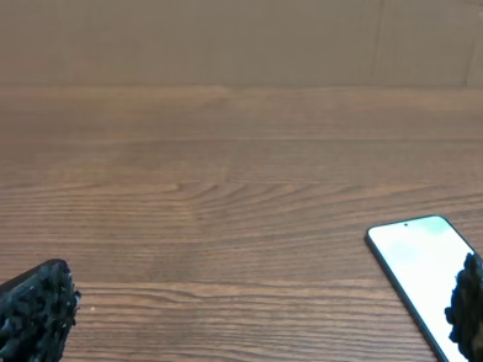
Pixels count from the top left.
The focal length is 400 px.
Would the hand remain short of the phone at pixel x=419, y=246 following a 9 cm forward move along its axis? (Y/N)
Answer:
Y
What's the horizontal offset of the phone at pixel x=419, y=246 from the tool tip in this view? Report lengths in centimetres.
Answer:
11.9 cm right
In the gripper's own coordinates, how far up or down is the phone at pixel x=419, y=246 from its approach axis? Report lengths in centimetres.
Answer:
14.4 cm down
